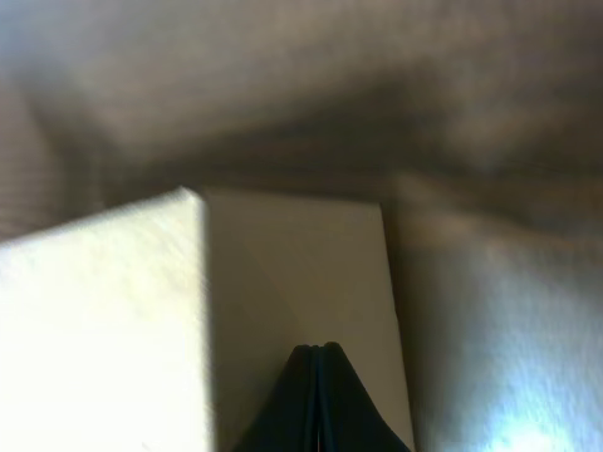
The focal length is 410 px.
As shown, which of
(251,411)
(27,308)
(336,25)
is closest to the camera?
(251,411)

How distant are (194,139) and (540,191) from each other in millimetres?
171

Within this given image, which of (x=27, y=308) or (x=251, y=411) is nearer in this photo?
(x=251, y=411)

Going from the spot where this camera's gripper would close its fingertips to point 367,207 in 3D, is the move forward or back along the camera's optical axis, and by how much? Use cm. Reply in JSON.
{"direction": "forward", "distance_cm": 6.4}

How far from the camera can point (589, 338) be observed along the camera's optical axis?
12.7cm

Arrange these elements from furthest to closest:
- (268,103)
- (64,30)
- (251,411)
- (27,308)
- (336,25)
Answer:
(64,30) → (268,103) → (336,25) → (27,308) → (251,411)

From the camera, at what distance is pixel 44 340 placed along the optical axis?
11.0 centimetres

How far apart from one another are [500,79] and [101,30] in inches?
10.04

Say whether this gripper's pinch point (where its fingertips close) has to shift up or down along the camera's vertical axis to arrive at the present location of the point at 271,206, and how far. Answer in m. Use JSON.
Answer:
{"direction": "up", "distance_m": 0.039}

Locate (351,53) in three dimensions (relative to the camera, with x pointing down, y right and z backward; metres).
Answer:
(-0.074, 0.021, -0.172)

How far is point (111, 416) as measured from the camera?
94 mm

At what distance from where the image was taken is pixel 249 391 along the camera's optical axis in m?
0.086

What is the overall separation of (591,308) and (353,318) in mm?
77

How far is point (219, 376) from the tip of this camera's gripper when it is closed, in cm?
2.5

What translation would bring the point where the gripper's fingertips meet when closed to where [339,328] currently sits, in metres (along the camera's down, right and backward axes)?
(-0.004, 0.007, -0.025)

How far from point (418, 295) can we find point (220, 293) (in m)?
0.098

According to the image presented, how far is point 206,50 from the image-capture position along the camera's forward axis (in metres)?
0.220

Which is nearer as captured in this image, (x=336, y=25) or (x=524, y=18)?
(x=524, y=18)

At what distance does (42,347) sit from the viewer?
0.110m

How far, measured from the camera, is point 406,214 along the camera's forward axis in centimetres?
16.0

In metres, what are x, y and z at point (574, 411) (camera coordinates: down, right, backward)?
(0.061, 0.090, -0.129)

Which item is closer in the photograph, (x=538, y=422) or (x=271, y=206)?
(x=271, y=206)

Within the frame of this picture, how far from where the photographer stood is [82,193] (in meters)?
0.288

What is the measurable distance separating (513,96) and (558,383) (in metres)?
0.099

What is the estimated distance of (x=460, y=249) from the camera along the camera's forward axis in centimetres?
14.9

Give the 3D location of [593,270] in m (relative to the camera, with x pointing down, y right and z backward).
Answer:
(0.014, 0.094, -0.126)

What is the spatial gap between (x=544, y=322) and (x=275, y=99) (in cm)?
14.6
